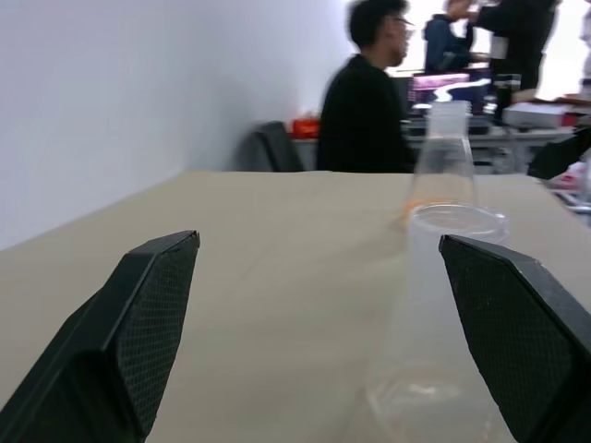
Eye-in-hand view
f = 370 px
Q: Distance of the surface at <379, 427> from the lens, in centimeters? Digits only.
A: 20.6
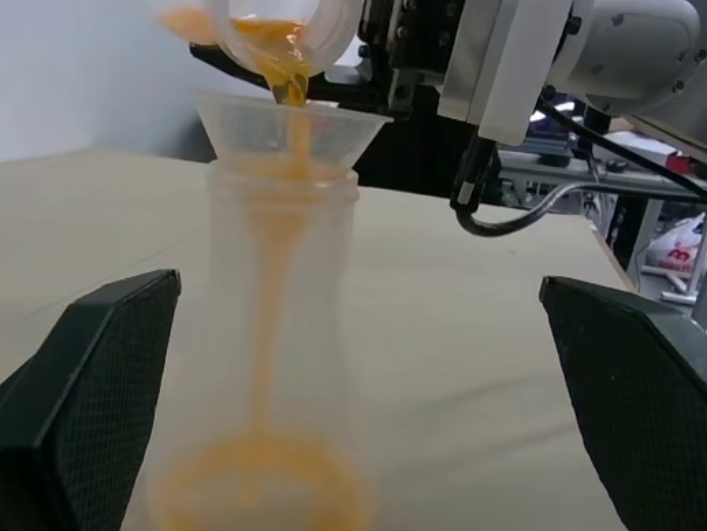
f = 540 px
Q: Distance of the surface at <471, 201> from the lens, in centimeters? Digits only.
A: 21.1
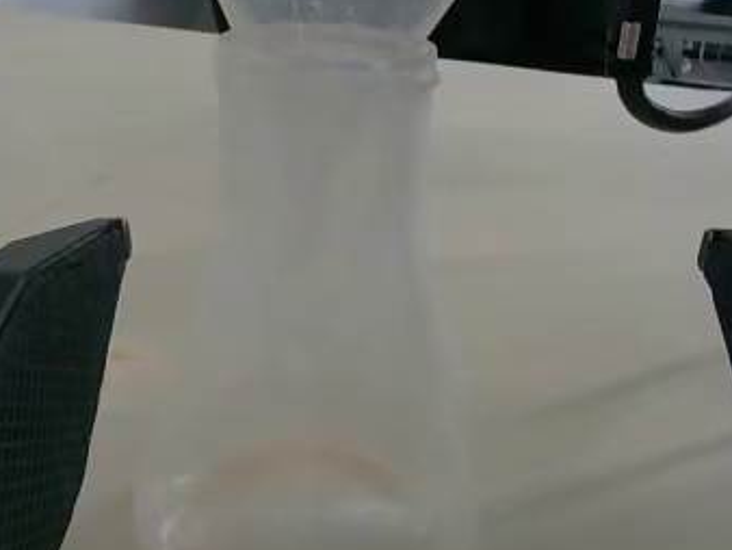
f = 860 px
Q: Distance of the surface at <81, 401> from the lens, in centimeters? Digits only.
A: 8.6
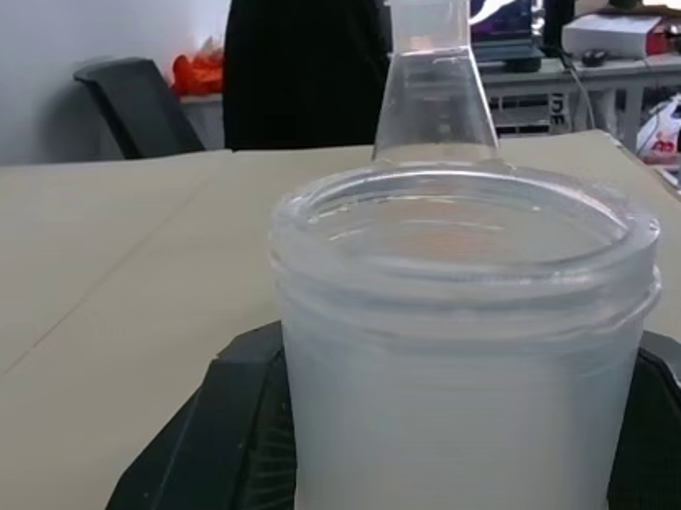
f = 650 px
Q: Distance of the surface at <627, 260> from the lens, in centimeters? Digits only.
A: 6.7
